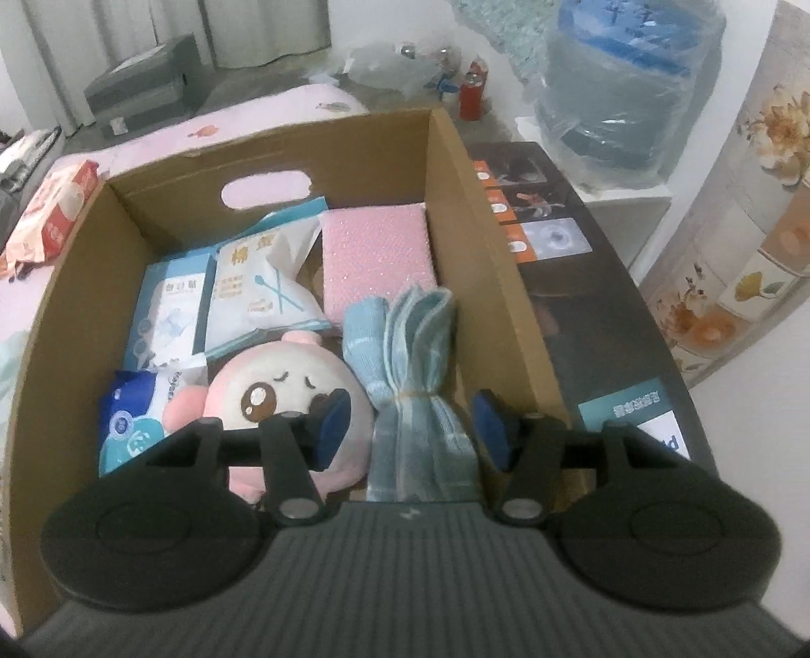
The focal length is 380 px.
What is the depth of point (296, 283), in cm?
25.8
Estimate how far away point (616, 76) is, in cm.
36.9
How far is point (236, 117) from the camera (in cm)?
45.9
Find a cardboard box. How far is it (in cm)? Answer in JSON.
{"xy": [486, 263], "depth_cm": 16.5}
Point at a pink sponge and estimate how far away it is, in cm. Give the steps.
Pixel: (377, 253)
Endpoints: (322, 268), (430, 250)
Size in pixels = √((430 − 322)² + (268 − 250)²) = 109 px
Real size ≈ 7.9 cm
Distance = focal length × real size ÷ size in pixels = 380 × 7.9 ÷ 109 = 27.5 cm
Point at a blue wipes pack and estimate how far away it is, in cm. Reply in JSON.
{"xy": [134, 420], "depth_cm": 19.0}
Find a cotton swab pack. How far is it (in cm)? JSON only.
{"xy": [266, 284], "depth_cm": 24.5}
